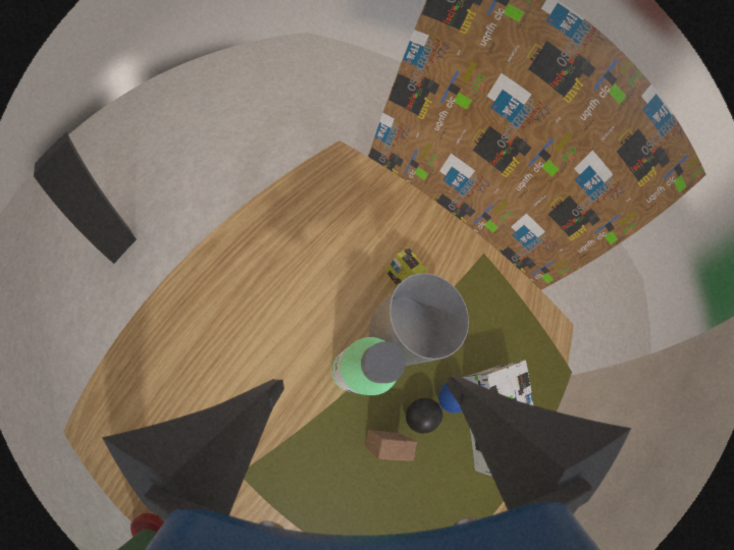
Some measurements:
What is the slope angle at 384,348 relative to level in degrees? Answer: 0 degrees
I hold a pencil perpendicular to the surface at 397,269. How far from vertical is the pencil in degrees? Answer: 90 degrees
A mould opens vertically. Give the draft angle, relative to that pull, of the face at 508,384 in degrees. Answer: 90 degrees
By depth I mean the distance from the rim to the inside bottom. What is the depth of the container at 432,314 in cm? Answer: 7 cm
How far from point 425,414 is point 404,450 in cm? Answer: 5 cm
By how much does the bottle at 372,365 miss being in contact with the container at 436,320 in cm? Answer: 1 cm
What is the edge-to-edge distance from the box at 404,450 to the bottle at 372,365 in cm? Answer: 5 cm
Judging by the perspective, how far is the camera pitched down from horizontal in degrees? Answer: 61 degrees
